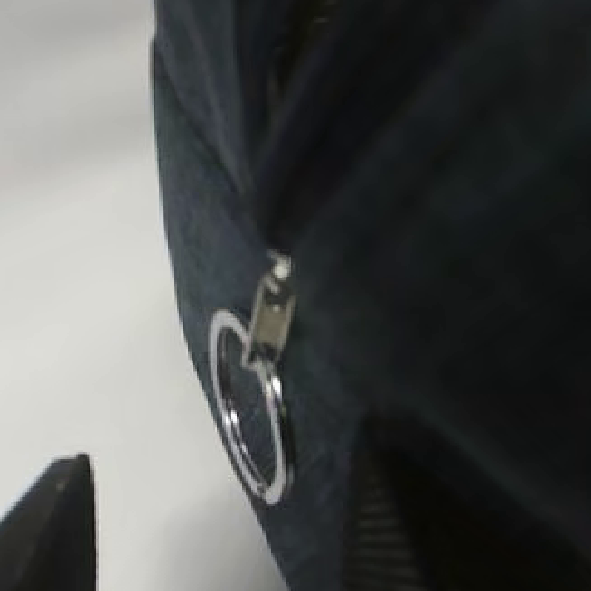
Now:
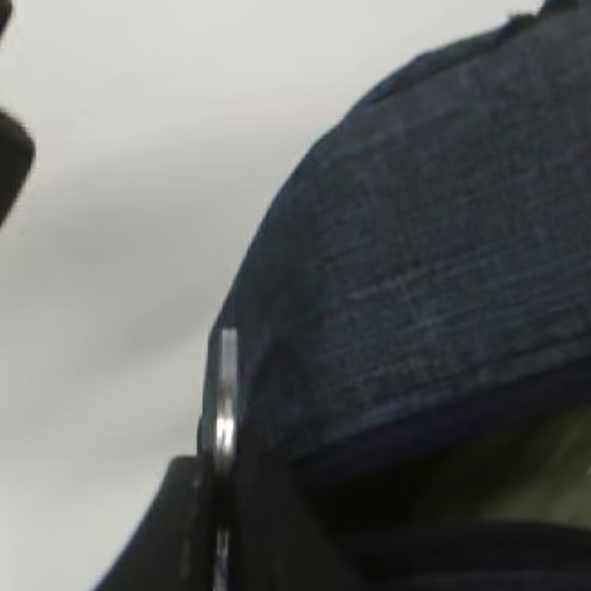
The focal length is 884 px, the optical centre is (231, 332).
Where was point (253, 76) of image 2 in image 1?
out of view
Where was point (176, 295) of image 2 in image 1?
[111, 3]
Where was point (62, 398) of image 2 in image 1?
out of view
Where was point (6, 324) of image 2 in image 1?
out of view
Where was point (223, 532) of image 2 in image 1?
on the gripper
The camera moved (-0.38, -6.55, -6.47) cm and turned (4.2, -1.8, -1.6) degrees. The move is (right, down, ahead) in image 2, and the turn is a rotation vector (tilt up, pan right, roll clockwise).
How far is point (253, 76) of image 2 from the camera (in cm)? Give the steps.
Same point in image 1: out of view, so can't triangulate
Depth by eye ≈ 41.9 cm
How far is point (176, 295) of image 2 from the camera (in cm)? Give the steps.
Same point in image 1: (111, 3)
Lens distortion: small
Corrected for the turn = (111, 3) rotated by (-4.2, 1.8, 1.6) degrees = (150, 73)
Shift in y = 73 − 295 = -222 px
Pixels from centre = 73 − 332 = -259 px
Depth = (focal length × move down − pixels from centre × move ahead) / shift = (884 × (-6.55) − (-259) × (-6.47)) / (-222) = (-5790.2 − 1675.73) / (-222) = -7465.93 / (-222) = 33.6 cm
